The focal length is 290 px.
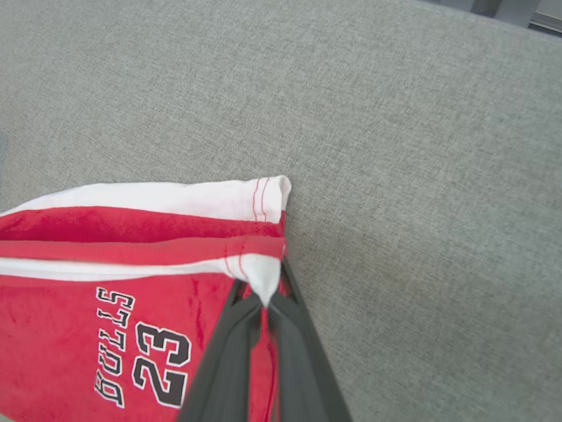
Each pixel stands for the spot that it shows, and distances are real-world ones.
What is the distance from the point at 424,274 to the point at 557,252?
6.1cm

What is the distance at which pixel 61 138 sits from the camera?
21.4cm

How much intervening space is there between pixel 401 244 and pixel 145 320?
5.74 inches

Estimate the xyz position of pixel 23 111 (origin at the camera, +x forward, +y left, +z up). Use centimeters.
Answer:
(22.9, 22.3, 8.6)

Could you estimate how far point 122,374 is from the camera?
0.162m

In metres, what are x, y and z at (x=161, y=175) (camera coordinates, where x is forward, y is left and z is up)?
(0.191, 0.081, 0.024)

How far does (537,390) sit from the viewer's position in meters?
0.136

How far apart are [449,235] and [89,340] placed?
0.214m

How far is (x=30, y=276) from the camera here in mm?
154

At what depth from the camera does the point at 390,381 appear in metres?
0.149

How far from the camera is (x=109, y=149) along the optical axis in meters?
0.202

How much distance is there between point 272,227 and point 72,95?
7.93 inches

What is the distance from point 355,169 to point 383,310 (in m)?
0.076

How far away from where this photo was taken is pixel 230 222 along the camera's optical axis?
6.31 inches

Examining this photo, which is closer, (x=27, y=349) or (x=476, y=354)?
(x=476, y=354)

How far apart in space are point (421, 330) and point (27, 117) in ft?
1.074

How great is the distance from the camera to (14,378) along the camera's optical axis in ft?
0.590

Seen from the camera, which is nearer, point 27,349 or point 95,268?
point 95,268

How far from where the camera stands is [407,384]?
0.147 meters

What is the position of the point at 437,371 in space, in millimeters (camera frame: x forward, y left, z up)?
(145, -76, -78)
